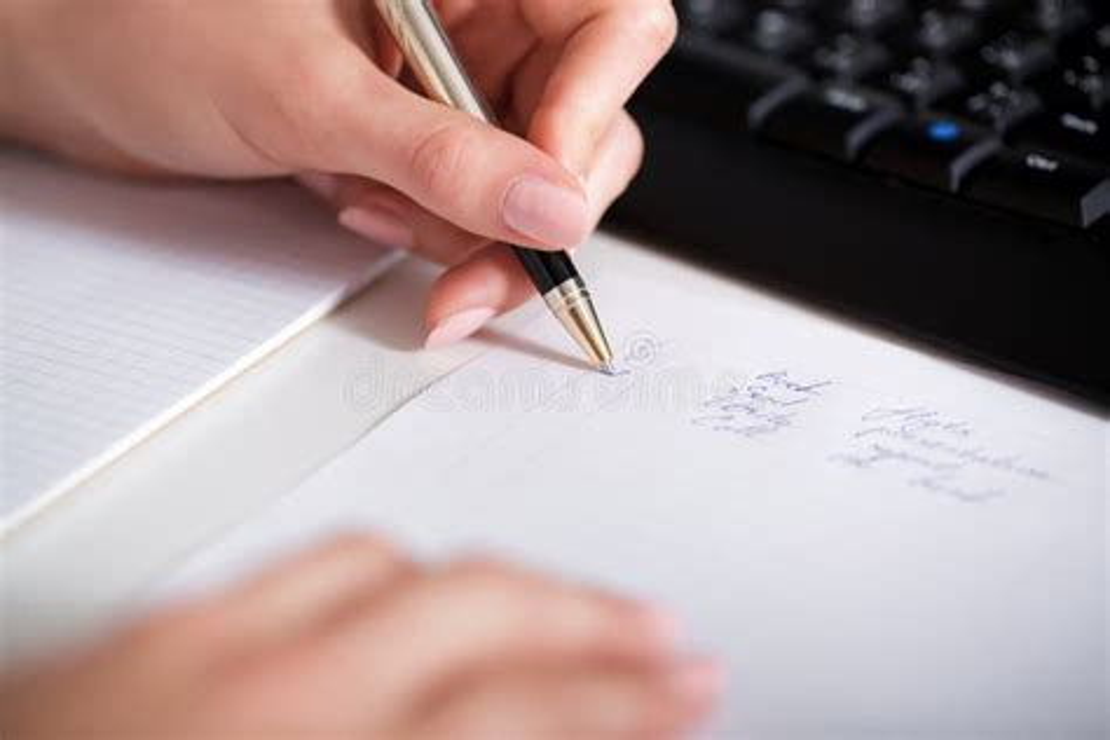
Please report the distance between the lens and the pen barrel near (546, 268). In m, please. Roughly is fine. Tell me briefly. Roughly 0.37 m.
